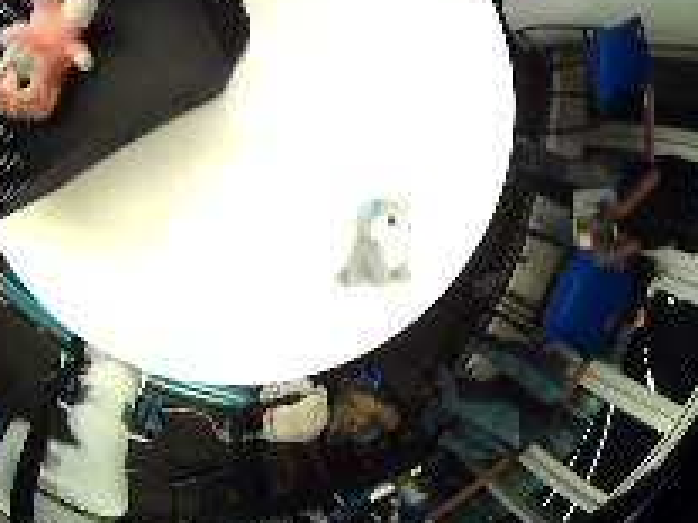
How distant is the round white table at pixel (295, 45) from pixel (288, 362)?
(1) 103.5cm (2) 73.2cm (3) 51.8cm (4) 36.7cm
3
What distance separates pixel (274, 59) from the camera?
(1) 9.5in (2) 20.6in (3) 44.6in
1
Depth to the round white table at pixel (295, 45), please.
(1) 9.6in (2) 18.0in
1
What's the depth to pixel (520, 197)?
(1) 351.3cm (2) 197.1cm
2
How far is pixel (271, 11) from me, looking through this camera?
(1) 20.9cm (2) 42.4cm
1
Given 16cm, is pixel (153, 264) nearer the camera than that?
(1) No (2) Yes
1
